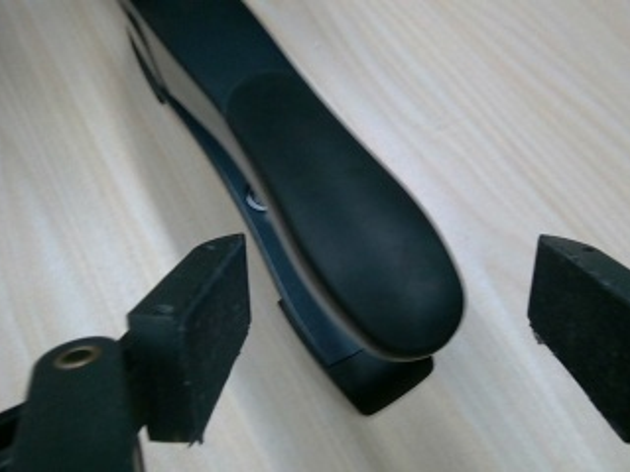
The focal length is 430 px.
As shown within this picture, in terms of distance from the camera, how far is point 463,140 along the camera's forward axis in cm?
23.0

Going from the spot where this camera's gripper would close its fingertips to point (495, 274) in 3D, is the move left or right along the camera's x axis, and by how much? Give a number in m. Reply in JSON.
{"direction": "right", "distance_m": 0.069}

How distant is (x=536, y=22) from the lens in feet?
0.85

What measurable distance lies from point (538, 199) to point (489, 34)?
4.53 inches

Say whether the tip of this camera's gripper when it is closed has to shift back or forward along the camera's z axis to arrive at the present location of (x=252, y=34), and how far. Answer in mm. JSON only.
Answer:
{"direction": "forward", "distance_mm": 32}

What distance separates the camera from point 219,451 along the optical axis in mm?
180

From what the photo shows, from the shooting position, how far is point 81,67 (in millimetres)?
252

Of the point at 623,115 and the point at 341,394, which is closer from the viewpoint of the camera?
the point at 341,394

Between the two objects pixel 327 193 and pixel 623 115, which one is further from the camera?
pixel 623 115

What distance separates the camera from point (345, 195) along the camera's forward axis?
0.11m

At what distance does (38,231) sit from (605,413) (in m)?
0.24

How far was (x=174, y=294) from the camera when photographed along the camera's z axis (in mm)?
72

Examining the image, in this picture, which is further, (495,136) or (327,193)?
(495,136)

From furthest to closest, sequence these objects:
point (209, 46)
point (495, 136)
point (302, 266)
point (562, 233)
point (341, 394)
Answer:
point (495, 136), point (562, 233), point (341, 394), point (209, 46), point (302, 266)

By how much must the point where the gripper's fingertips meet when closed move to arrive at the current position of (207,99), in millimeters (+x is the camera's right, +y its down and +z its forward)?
(-51, -48, 23)

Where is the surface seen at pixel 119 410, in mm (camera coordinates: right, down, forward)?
(-24, 21, 55)

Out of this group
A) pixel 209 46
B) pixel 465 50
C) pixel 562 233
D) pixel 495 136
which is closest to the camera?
pixel 209 46

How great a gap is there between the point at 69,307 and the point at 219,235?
7.3 cm

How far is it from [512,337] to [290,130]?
0.14 m

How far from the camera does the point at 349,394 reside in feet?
0.58

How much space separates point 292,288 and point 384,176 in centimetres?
8.8

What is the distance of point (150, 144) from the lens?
23.3cm

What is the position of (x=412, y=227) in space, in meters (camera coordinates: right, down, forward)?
(0.025, -0.002, 0.107)

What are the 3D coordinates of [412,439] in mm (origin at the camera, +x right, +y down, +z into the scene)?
(42, 87, 178)

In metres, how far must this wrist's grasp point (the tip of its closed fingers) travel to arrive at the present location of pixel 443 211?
0.12

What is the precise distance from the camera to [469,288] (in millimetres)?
201

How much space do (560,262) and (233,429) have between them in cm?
15.0
